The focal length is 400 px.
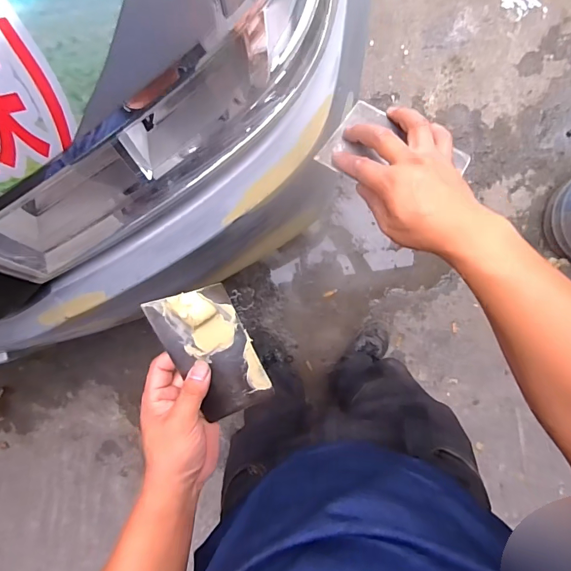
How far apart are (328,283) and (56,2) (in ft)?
3.60

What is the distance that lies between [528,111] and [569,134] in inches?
5.29

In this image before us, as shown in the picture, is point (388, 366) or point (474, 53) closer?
point (388, 366)

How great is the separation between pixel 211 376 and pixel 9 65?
27.2cm

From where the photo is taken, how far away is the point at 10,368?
1.27 meters

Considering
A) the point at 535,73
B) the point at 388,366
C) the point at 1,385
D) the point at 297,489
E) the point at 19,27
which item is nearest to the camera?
the point at 19,27

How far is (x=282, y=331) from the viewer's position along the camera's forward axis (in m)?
1.28

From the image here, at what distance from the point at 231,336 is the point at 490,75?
3.982 ft

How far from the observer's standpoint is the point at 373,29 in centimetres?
118.7

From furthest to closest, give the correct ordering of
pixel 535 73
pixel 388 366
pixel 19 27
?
pixel 535 73 > pixel 388 366 > pixel 19 27

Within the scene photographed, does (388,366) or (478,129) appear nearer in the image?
(388,366)

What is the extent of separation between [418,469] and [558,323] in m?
0.20

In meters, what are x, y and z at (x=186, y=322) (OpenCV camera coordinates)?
(-0.090, 0.034, 0.366)

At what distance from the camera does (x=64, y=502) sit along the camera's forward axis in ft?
4.40

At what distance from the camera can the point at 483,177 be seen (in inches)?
46.35

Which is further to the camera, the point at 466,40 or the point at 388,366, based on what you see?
the point at 466,40

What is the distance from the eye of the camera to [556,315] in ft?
1.02

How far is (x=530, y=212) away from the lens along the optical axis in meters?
1.18

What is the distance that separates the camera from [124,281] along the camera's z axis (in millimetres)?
480

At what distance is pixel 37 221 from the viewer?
0.42 metres

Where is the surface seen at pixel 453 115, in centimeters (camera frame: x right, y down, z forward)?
(48.9, -49.3, 118.5)

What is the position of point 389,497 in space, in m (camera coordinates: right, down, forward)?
(0.087, 0.179, 0.339)

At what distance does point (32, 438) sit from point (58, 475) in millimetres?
154
